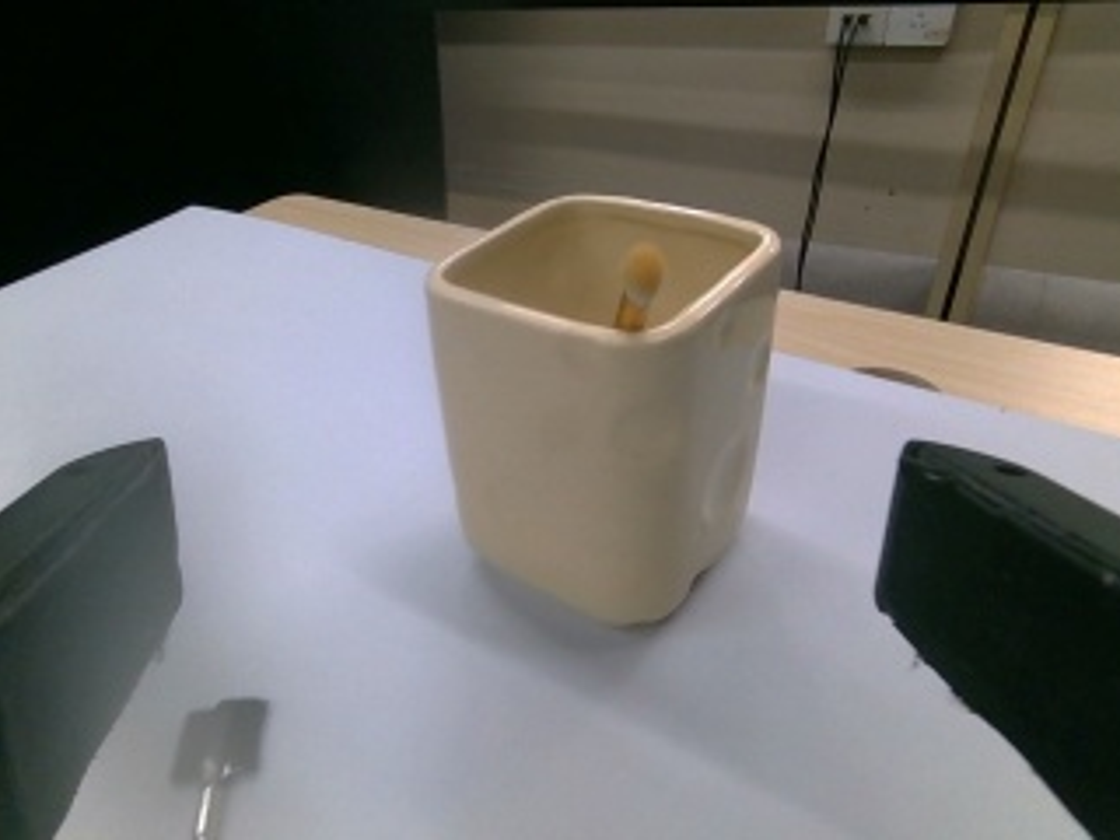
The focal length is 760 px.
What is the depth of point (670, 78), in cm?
138.2
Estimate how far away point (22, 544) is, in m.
0.066
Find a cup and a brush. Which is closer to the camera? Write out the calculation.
Cup: at (600, 414), depth ≈ 19.0 cm
Brush: at (218, 736), depth ≈ 22.8 cm
Depths: 19.0 < 22.8
Answer: cup
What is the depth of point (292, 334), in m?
0.436
